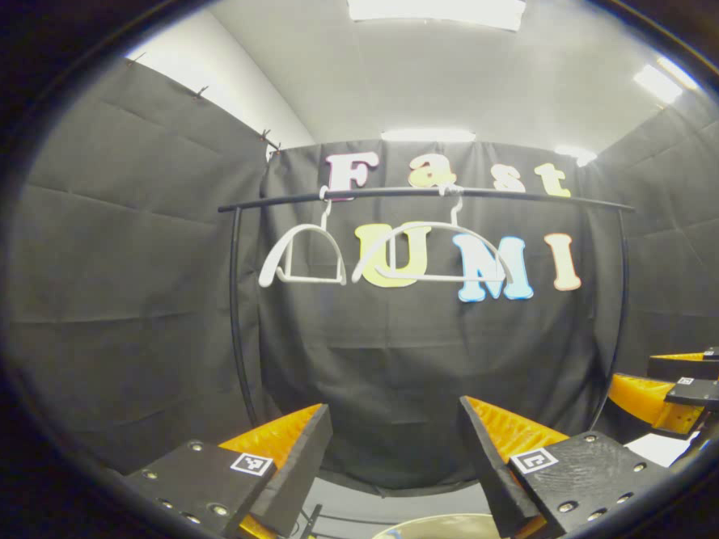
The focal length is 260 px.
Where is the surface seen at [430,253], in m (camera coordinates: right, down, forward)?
(0.287, -0.075, 1.013)

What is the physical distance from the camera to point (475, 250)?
928 millimetres

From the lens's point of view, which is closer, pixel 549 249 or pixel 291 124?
pixel 549 249

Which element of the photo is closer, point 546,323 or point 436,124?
point 546,323

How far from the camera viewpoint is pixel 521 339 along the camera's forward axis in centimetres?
83.5

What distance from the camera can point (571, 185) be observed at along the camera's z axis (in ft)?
3.125

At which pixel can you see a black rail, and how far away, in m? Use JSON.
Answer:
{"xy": [396, 191], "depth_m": 0.423}

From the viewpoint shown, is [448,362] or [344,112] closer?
[448,362]

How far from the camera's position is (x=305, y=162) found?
4.107ft

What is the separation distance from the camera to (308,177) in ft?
4.025

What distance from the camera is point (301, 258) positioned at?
43.79 inches

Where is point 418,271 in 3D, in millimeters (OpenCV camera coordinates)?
(230, 10, 989)

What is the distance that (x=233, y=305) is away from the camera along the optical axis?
483 mm

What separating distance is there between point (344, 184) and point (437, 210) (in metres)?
0.470

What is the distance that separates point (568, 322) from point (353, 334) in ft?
3.018

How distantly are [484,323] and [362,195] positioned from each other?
0.756 meters

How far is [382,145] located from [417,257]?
2.375 ft

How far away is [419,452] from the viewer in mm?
826
